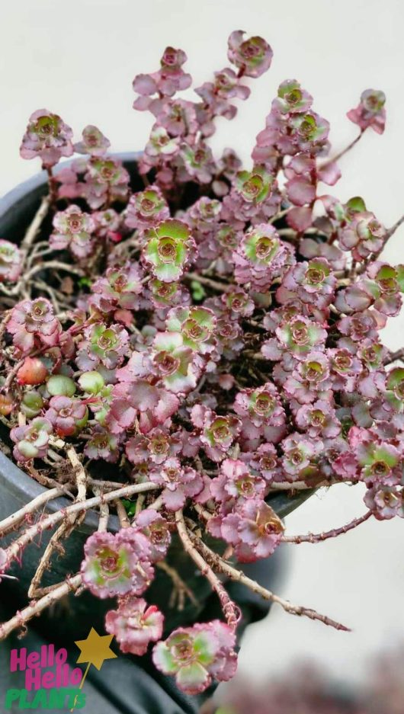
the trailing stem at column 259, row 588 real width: 3mm.
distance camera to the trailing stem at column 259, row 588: 460mm.
